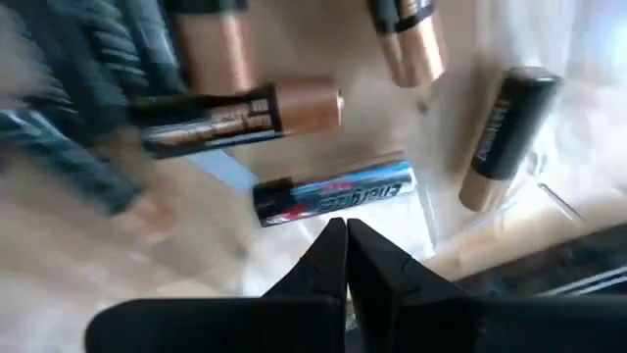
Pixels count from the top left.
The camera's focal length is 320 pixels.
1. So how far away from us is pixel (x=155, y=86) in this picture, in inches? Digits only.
3.1
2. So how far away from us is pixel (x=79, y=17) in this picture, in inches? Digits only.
2.7
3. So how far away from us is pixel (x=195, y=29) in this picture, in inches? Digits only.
2.8
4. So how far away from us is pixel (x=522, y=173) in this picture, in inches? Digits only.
5.1
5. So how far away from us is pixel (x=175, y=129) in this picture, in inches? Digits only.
3.3
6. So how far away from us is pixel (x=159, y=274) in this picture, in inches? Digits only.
5.7
